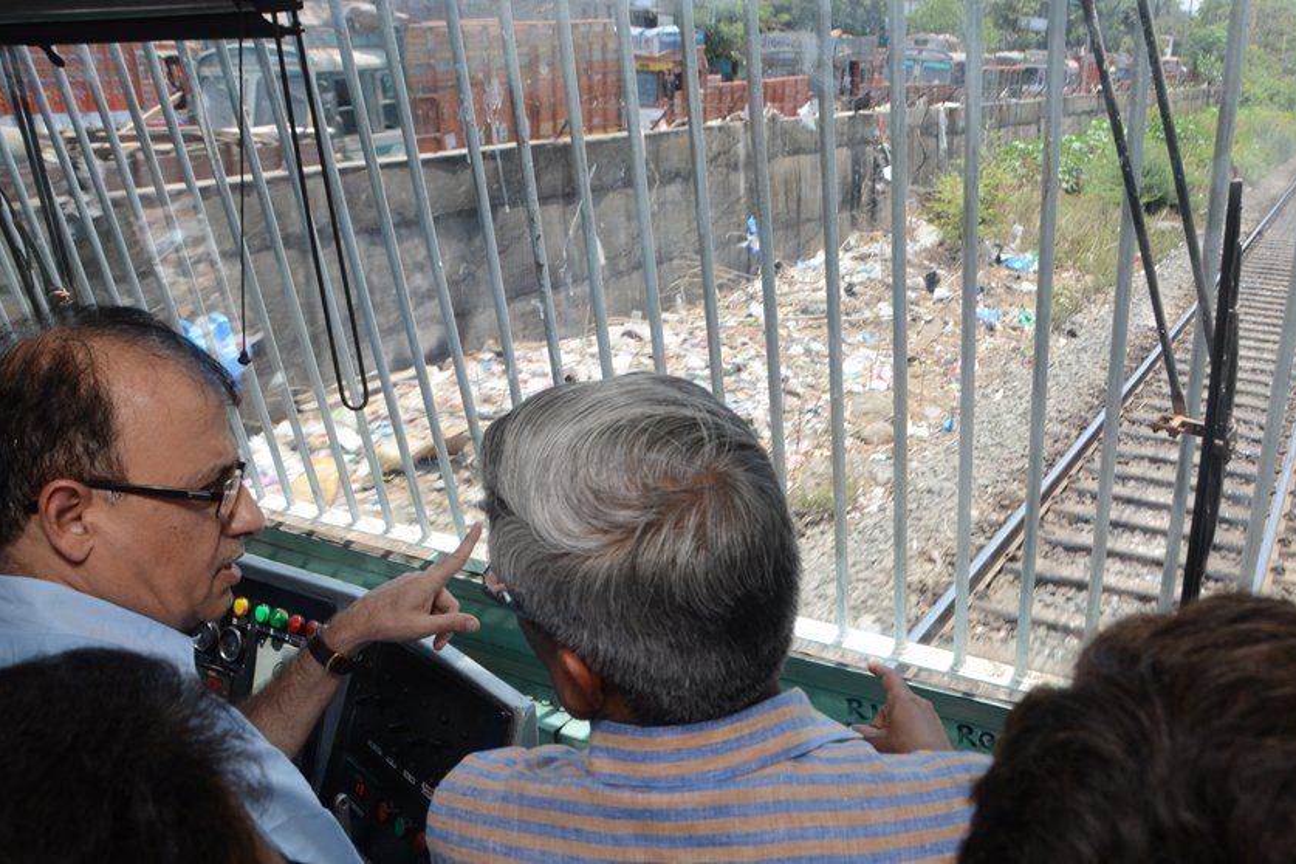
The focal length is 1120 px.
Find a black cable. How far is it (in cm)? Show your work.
Position in the image: (330, 209)
Edge pixels: (290, 14), (358, 408)
Span in pixels = √((358 - 290)² + (408 - 14)²) = 400 px
True span ≈ 42.6 cm
Distance from the camera = focal length × true span / span in pixels = 1120 × 42.6 / 400 = 119.3 cm
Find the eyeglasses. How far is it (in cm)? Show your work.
Position in the image: (174, 493)
Edge pixels: (30, 504), (240, 490)
Span in pixels = √((240 - 30)² + (504 - 490)²) = 210 px
True span ≈ 17.8 cm
Distance from the camera = focal length × true span / span in pixels = 1120 × 17.8 / 210 = 94.9 cm
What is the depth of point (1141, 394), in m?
1.62
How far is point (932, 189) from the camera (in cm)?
103.2
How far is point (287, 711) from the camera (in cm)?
102.8
